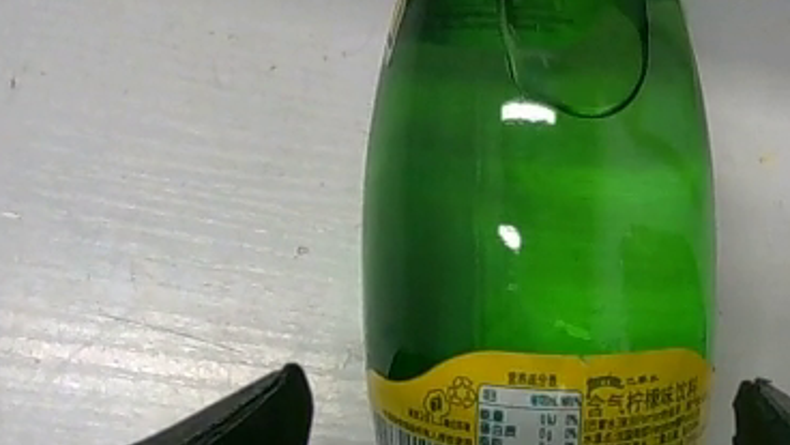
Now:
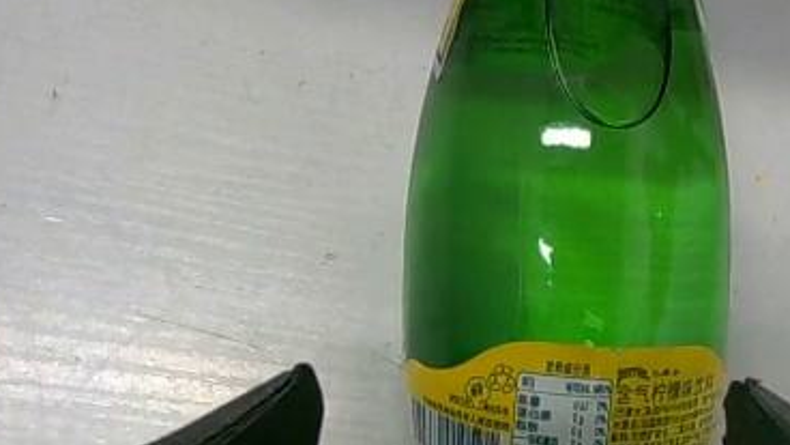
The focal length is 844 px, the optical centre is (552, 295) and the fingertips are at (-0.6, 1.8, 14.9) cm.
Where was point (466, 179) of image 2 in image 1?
[423, 173]
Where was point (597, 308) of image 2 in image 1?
[566, 313]
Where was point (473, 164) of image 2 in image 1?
[429, 156]
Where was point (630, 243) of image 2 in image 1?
[601, 243]
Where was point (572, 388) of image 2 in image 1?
[537, 400]
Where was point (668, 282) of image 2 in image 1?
[644, 283]
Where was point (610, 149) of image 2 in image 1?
[580, 140]
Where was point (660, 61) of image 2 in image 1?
[637, 39]
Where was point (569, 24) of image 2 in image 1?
out of view
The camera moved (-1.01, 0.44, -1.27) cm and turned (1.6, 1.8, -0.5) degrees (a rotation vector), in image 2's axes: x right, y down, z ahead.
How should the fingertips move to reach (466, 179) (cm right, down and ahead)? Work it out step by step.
Match in image 1: (423, 173)
Lens distortion: small
Corrected for the turn = (423, 173) rotated by (-1.6, -1.8, 0.5) degrees = (397, 195)
Parallax in x = 397 - 466 = -69 px
Pixels from centre = 397 - 552 = -155 px
Depth = (focal length * move right - pixels from centre * move ahead) / parallax = (844 * (-1.01) - (-155) * (-1.27)) / (-69) = (-852.44 - 196.85) / (-69) = -1049.29 / (-69) = 15.2 cm
Right of the camera = (x - centre x) * depth / focal length = (466 - 552) * 15.2 / 844 = -1.5 cm
Down from the camera = (y - centre y) * depth / focal length = (179 - 295) * 15.2 / 844 = -2.1 cm
From the fingertips = (right, down, depth) - fingertips = (-1.5, -2.1, 15.2) - (-0.6, 1.8, 14.9) = (-0.9, -3.9, 0.3) cm
Would closing now pinch that exact spot? no
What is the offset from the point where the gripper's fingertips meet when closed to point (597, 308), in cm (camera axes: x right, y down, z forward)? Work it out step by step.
Match in image 1: (566, 313)
Lens distortion: small
Corrected for the turn = (566, 313) rotated by (-1.6, -1.8, 0.5) degrees = (539, 337)
Parallax in x = 539 - 597 = -58 px
Pixels from centre = 539 - 552 = -13 px
Depth = (focal length * move right - pixels from centre * move ahead) / parallax = (844 * (-1.01) - (-13) * (-1.27)) / (-58) = (-852.44 - 16.51) / (-58) = -868.95 / (-58) = 15.0 cm
Right of the camera = (x - centre x) * depth / focal length = (597 - 552) * 15.0 / 844 = 0.8 cm
Down from the camera = (y - centre y) * depth / focal length = (308 - 295) * 15.0 / 844 = 0.2 cm
From the fingertips = (right, down, depth) - fingertips = (0.8, 0.2, 15.0) - (-0.6, 1.8, 14.9) = (1.4, -1.6, 0.1) cm
Would closing now pinch that exact spot? maybe
